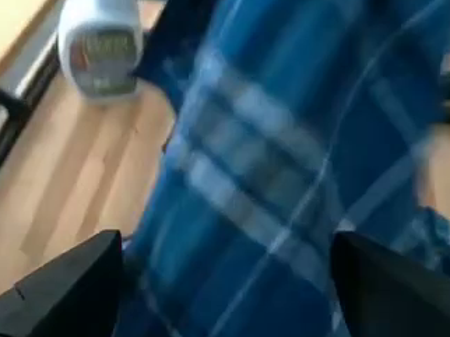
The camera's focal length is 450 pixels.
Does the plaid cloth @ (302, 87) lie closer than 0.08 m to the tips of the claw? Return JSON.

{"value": true}

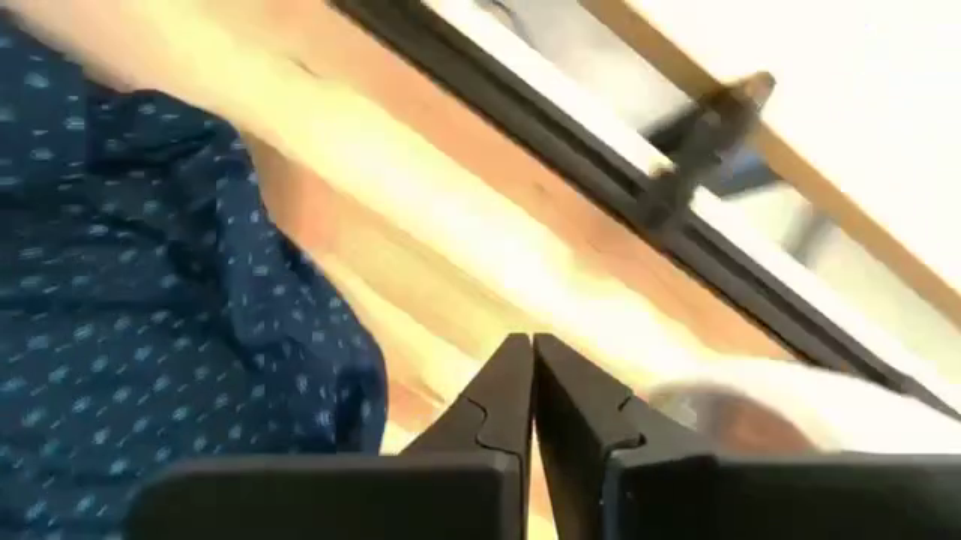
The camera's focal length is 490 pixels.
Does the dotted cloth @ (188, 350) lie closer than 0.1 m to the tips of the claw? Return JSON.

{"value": false}

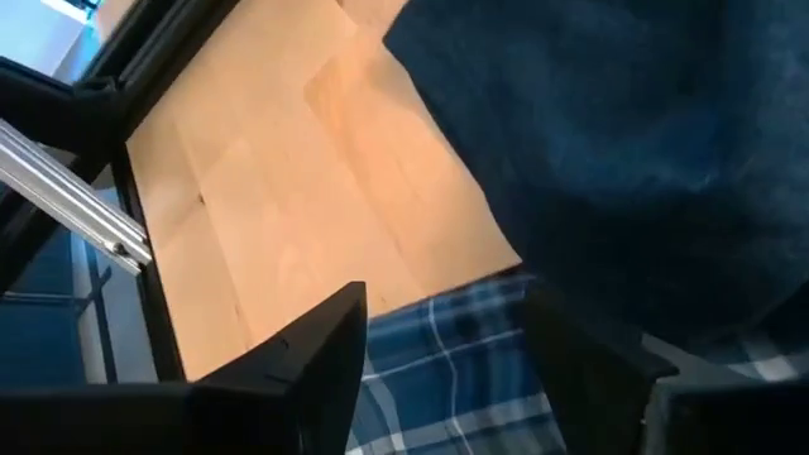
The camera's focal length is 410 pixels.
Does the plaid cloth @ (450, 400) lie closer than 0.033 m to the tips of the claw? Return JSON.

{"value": false}

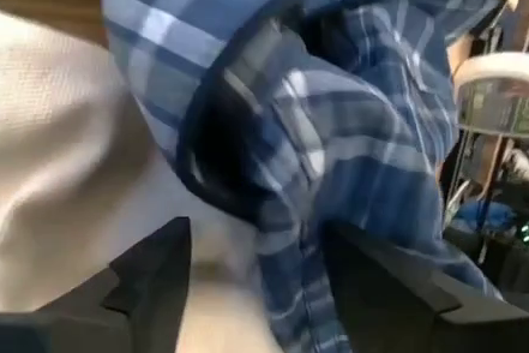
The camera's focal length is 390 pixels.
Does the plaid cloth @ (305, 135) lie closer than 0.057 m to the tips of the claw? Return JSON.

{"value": true}

